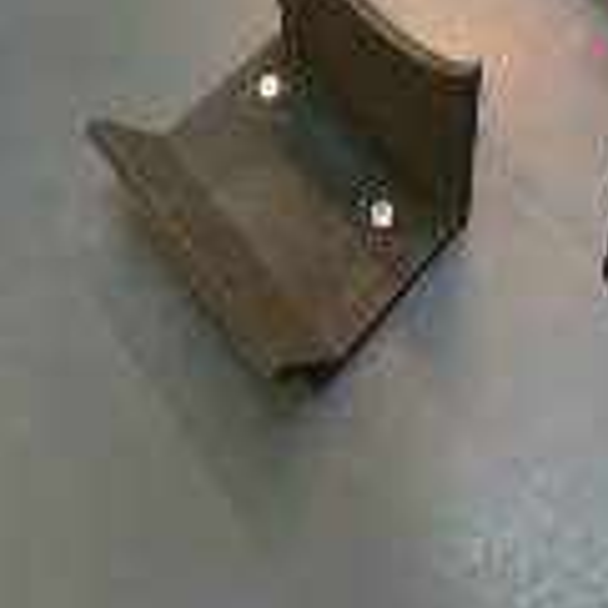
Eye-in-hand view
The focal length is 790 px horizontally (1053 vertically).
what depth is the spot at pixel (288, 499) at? about 29.8 cm
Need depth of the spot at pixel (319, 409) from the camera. about 31.0 cm
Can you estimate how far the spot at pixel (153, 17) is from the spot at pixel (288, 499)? about 20.5 cm
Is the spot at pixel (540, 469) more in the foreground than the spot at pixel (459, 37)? yes
